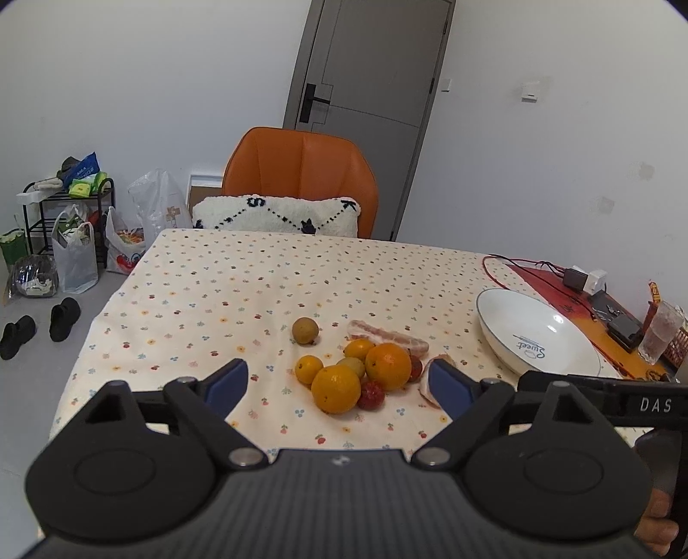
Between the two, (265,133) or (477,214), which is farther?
(477,214)

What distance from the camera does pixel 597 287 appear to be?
2.045ft

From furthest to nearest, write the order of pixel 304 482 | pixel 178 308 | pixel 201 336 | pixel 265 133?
pixel 265 133, pixel 178 308, pixel 201 336, pixel 304 482

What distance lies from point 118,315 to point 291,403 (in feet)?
0.682

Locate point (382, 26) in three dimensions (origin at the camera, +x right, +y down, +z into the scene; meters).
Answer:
(0.257, -1.562, 1.428)

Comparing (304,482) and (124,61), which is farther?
(124,61)

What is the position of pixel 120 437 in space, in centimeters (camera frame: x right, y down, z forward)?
(-5.1, 3.5, 5.5)

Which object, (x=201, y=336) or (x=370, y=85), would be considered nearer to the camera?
(x=201, y=336)

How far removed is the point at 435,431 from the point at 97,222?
6.308ft

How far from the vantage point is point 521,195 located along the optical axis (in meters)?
1.162

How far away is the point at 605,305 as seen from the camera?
0.648 m

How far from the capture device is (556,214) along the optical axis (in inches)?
39.10

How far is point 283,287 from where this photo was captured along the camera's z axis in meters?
0.403

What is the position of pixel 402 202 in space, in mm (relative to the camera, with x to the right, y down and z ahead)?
(428, -579, 2107)

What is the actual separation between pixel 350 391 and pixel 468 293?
1.125 feet

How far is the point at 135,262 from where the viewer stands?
1.529 m

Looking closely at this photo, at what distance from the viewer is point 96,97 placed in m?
1.195

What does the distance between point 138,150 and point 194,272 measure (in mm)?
1657

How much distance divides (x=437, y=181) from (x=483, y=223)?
0.488 metres

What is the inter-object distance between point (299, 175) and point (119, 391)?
0.957 meters

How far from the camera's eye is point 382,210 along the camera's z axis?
211.1cm

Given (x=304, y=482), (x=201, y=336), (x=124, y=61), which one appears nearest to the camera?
(x=304, y=482)

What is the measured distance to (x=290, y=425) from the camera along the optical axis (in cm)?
22.7
